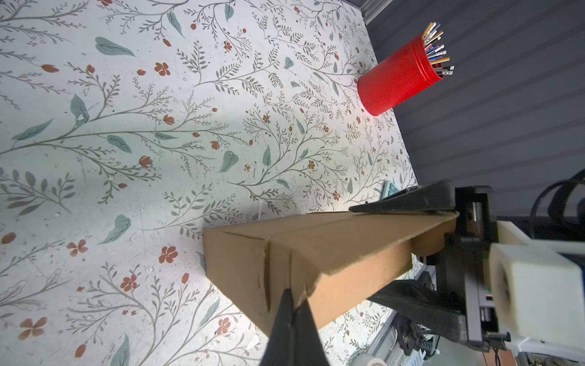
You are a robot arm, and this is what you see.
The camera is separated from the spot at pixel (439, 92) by 59.8 centimeters.
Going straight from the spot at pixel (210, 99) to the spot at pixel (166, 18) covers 10.5 centimeters.
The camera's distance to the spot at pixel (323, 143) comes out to 39.7 centimeters.
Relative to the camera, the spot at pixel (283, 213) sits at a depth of 30.7 centimeters.
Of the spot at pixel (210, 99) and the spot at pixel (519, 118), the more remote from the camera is the spot at pixel (519, 118).
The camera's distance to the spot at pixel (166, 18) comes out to 26.1 centimeters.
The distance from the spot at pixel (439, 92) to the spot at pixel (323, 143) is 45.6 centimeters.
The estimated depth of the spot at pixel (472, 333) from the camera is 14.3 centimeters.
